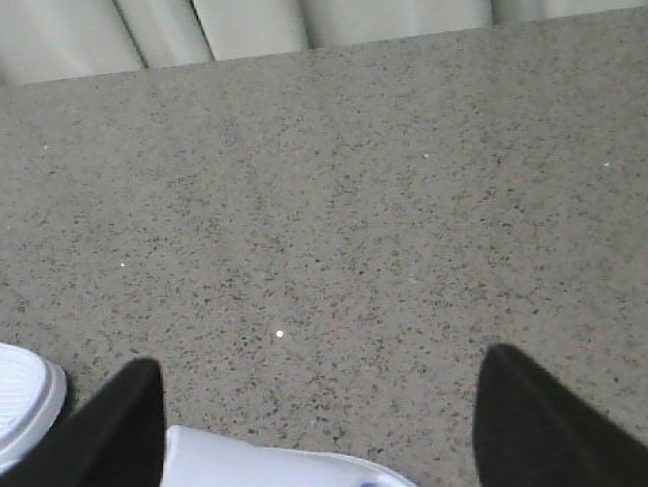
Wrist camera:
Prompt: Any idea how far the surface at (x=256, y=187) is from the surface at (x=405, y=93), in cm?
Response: 14.8

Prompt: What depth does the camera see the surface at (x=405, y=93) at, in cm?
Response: 55.0

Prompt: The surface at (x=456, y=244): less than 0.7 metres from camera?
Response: Yes.

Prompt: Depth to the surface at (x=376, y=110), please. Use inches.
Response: 21.4

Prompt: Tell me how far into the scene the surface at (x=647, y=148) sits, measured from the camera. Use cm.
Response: 44.0

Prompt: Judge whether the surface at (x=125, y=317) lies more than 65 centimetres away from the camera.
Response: No.

